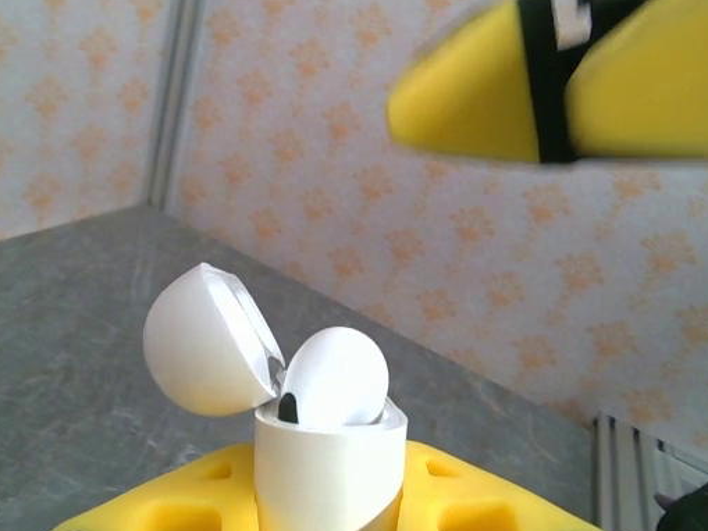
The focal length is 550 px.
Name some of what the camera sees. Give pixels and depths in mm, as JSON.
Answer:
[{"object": "glossy rounded white case", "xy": [322, 489], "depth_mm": 65}]

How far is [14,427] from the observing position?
1.332 feet

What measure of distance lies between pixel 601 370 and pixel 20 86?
2.538 ft

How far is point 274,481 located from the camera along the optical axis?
68 millimetres

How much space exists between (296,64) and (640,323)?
54.4 cm

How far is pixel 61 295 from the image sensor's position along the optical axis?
57.0cm

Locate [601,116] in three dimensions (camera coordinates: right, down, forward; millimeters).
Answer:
(44, -27, 101)

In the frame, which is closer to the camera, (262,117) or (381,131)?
(381,131)

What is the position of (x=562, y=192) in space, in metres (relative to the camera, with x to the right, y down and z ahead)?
(0.245, -0.086, 0.661)

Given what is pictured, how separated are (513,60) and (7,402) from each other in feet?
1.477

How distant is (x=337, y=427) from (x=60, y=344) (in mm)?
521

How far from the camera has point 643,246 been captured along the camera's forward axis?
64.5 cm

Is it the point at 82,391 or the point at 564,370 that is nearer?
the point at 82,391

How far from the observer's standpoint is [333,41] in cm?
71.2

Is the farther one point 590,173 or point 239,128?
point 239,128

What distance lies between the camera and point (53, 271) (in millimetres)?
604

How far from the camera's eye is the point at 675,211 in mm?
624

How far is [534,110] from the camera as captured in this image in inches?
7.55
